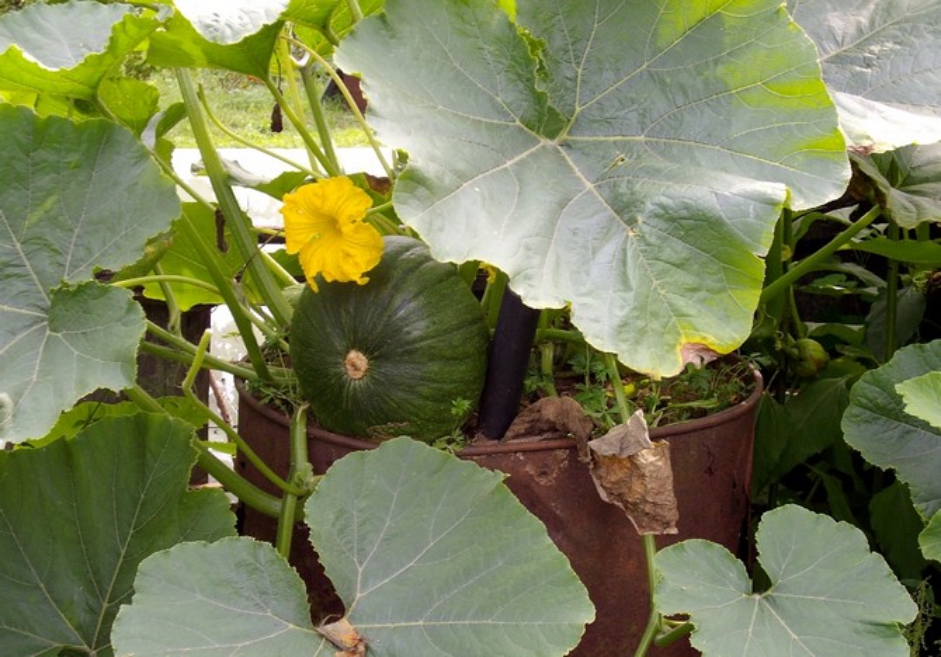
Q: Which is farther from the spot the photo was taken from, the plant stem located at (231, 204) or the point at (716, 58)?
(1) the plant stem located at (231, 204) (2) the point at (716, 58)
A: 1
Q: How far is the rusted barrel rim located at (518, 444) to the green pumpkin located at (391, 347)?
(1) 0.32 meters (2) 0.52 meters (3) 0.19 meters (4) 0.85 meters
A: 3
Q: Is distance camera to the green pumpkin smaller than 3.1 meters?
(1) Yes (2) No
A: 1
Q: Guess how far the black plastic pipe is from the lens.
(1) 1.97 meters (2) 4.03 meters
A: 1
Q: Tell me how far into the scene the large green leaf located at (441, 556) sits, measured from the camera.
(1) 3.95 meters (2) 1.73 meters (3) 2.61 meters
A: 2
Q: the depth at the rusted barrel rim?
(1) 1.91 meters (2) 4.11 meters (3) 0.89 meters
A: 1
